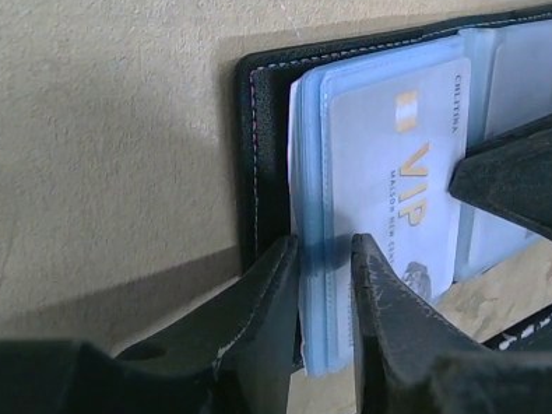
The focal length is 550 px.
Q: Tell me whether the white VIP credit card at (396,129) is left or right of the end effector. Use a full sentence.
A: Compared with the jaws, the white VIP credit card at (396,129) is off to the right.
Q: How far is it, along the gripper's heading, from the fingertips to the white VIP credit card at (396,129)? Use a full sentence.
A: The remaining forward travel before the fingers are even with the white VIP credit card at (396,129) is 2.3 cm.
